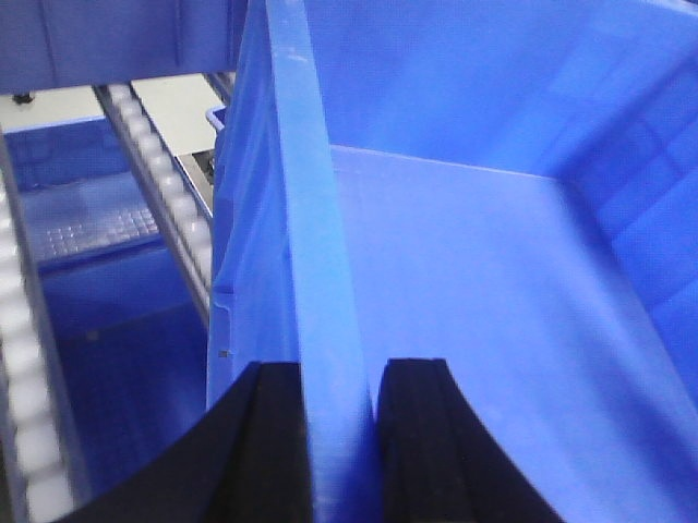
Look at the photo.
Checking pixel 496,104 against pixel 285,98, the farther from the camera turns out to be pixel 496,104.
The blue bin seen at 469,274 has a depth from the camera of 36.4 cm.
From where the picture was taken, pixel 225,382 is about 29.8 cm away.
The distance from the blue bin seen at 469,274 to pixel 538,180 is 13.0 cm.
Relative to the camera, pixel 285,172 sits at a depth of 14.0 cm.
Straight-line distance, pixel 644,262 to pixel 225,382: 33.0 cm.
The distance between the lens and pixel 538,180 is 44.3 cm.
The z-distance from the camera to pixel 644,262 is 42.1 cm.
